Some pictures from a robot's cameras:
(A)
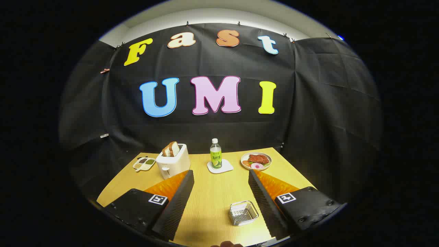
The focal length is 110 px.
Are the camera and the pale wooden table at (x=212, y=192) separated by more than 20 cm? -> Yes
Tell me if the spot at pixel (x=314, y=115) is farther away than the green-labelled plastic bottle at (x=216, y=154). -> Yes
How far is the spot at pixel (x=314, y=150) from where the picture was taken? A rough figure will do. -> 71 cm
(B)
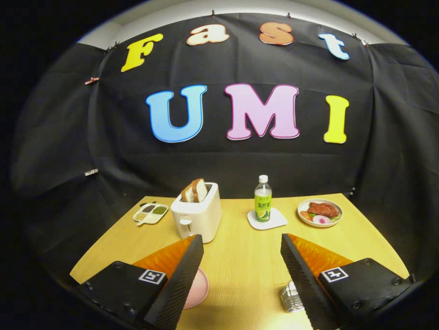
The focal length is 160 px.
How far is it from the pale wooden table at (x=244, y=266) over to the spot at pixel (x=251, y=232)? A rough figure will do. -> 17 cm
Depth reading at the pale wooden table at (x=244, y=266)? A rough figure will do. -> 37 cm
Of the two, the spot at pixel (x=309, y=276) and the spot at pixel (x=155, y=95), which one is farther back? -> The spot at pixel (x=155, y=95)
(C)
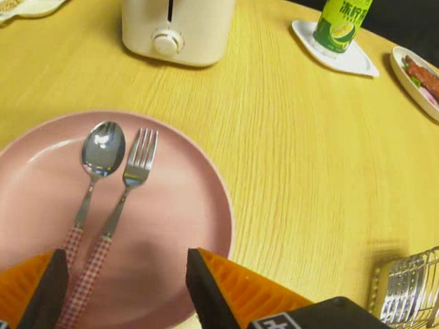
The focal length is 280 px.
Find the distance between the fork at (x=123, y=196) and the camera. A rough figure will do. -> 21 cm
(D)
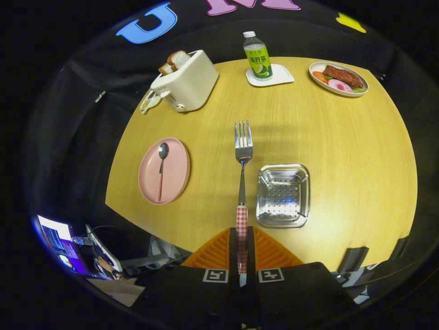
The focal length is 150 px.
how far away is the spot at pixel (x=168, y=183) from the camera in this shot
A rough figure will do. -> 40 cm
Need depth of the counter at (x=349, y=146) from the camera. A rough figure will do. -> 23 cm
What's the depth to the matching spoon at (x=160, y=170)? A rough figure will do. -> 43 cm
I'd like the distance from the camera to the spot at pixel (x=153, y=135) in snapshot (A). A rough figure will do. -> 83 cm
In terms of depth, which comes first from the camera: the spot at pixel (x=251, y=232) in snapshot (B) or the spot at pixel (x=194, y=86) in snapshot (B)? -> The spot at pixel (x=251, y=232) in snapshot (B)
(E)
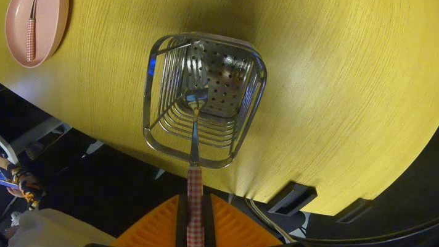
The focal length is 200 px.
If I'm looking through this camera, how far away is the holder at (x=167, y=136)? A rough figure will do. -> 27 cm
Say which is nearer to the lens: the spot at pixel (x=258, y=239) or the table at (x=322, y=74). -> The spot at pixel (x=258, y=239)
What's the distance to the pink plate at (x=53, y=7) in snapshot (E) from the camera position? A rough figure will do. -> 18 cm
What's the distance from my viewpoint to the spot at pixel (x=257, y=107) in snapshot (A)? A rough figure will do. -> 87 cm
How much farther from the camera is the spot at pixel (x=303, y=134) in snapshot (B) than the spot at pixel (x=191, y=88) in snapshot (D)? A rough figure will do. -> 36 cm
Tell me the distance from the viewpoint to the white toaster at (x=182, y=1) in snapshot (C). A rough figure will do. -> 24 cm
